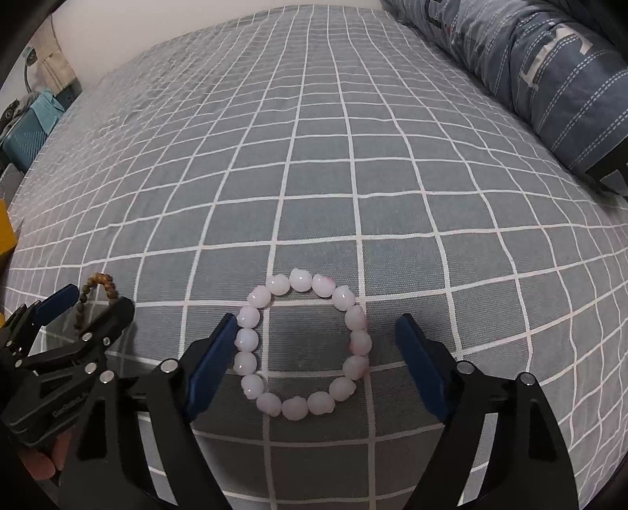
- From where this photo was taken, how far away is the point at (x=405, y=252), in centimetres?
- 13.2 cm
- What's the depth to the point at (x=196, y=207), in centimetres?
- 15.8 cm
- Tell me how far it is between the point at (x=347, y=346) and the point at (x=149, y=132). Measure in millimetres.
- 358 mm
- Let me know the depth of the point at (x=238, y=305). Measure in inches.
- 4.8 in
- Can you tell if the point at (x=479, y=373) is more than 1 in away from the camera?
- yes
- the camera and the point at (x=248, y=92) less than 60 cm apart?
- yes
